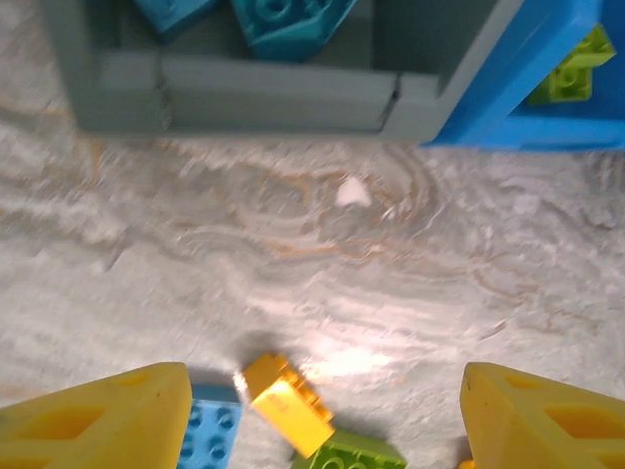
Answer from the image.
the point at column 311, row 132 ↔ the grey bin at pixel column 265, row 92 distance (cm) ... 3
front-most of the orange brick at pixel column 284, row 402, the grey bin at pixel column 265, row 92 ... grey bin
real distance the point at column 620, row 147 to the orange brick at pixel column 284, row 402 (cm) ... 23
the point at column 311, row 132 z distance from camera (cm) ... 17
